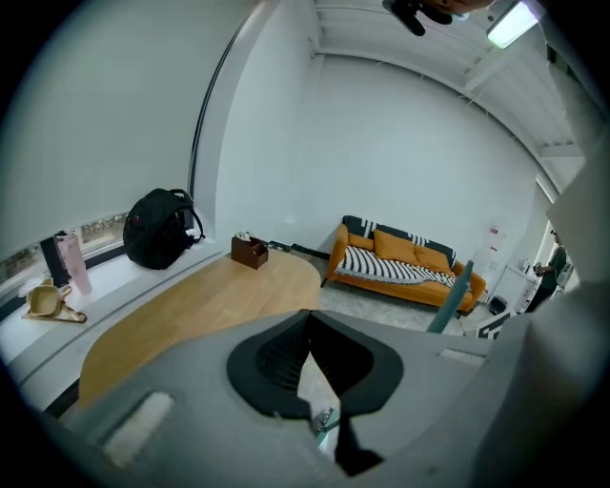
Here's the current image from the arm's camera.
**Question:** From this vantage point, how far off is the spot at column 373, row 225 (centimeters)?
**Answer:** approx. 157.3 cm

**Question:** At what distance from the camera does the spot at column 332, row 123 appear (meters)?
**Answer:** approx. 1.369 m

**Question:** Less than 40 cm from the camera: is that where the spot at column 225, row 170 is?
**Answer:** no

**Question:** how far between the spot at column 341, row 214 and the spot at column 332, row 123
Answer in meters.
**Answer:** approx. 1.090 m

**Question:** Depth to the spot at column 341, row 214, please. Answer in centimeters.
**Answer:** approx. 167.8 cm

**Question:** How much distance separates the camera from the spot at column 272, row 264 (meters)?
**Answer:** approx. 0.715 m

